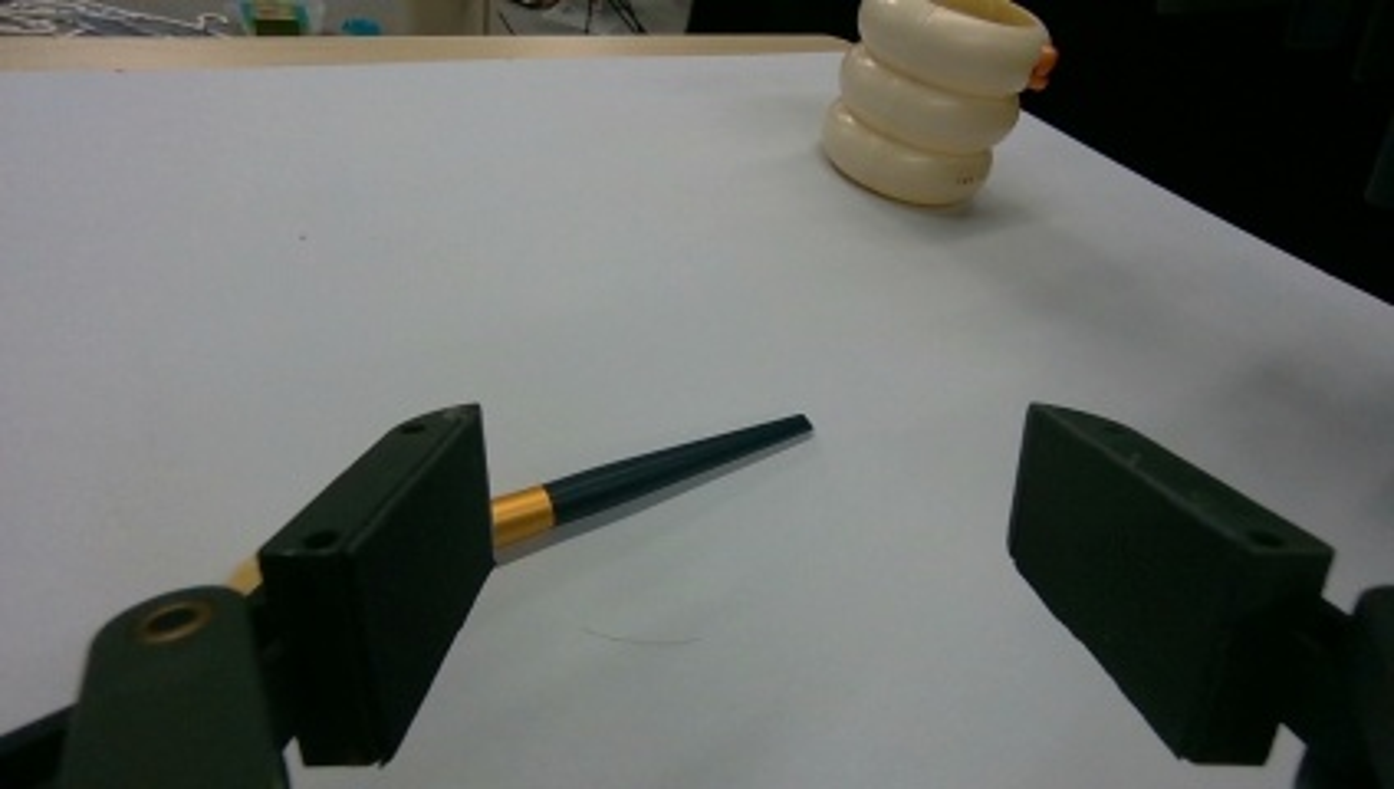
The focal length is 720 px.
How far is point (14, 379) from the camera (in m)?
0.204
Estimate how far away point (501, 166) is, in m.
0.349
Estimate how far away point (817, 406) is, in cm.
27.1
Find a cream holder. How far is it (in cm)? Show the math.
Location: (941, 67)
Edges: (842, 65), (1014, 120)
Apparent size = √((1014 − 842)² + (120 − 65)²) = 181 px
True size ≈ 9.8 cm
Depth = focal length × true size ÷ apparent size = 720 × 9.8 ÷ 181 = 39.0 cm
